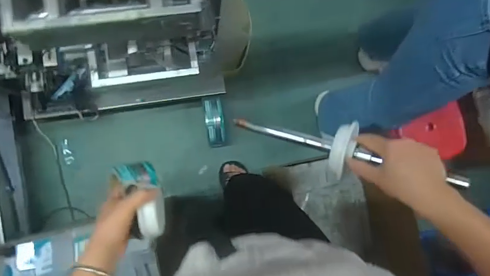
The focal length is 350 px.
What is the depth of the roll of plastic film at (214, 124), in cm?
126.1
